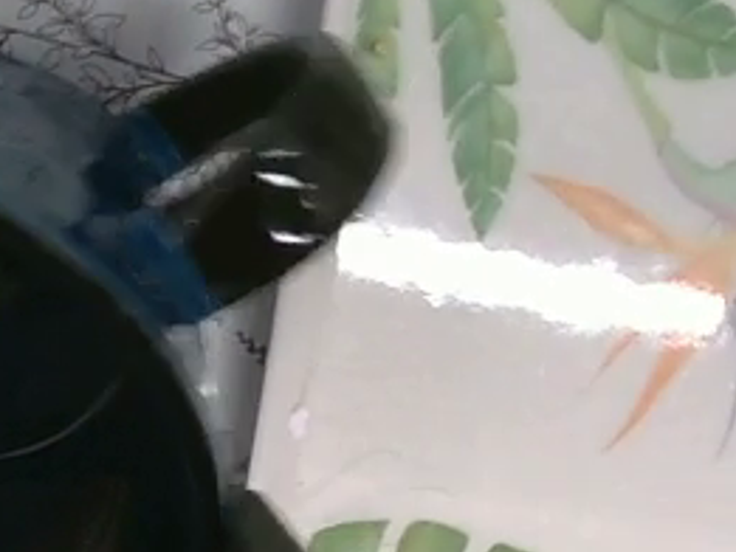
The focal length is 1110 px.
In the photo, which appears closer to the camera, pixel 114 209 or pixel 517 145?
pixel 114 209

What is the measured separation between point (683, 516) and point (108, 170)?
153 millimetres

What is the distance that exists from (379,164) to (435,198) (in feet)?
0.243

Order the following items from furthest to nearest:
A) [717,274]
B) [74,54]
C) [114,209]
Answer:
1. [717,274]
2. [74,54]
3. [114,209]

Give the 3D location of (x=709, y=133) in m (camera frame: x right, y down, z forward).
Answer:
(0.057, -0.024, 0.203)

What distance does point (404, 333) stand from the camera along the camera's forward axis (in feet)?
0.681

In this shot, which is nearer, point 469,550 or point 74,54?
point 74,54

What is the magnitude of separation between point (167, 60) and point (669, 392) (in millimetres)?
113

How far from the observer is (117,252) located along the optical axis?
0.117m

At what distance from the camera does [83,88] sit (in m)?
0.185

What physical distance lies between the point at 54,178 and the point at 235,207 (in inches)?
0.82

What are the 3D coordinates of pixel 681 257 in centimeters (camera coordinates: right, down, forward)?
(5.5, -0.3, 21.0)

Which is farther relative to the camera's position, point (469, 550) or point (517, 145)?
point (469, 550)

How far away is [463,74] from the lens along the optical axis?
0.192 meters

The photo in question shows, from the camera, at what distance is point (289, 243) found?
0.402ft

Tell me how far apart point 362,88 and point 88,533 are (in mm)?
57

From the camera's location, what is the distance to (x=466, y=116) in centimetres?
19.5

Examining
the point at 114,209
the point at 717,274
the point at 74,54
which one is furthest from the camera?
the point at 717,274

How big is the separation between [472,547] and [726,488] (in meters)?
0.051

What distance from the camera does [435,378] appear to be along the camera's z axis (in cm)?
21.2

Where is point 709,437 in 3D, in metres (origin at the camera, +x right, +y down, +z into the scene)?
(0.065, 0.032, 0.225)

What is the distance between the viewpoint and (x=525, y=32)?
0.191 m

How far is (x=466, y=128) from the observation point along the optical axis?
7.70 inches
